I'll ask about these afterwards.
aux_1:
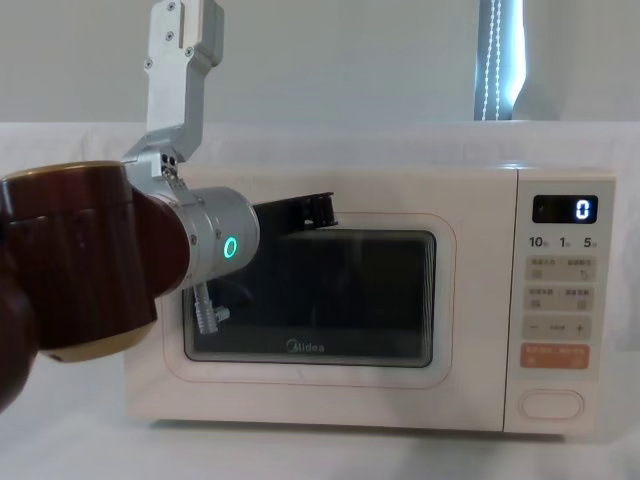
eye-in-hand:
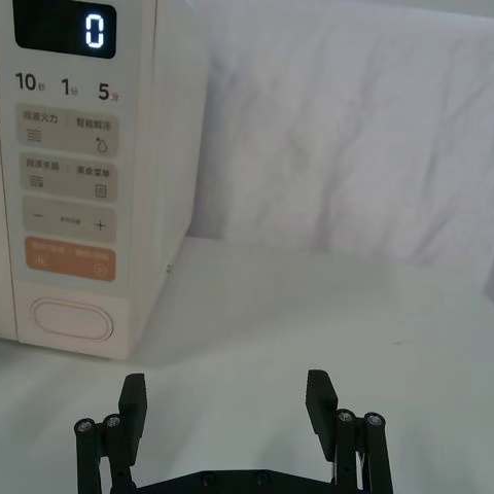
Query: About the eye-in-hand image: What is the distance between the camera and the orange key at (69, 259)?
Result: 25.3 cm
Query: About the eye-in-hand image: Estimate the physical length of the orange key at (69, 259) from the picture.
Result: 5.8 cm
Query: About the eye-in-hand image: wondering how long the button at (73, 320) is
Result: 5.6 cm
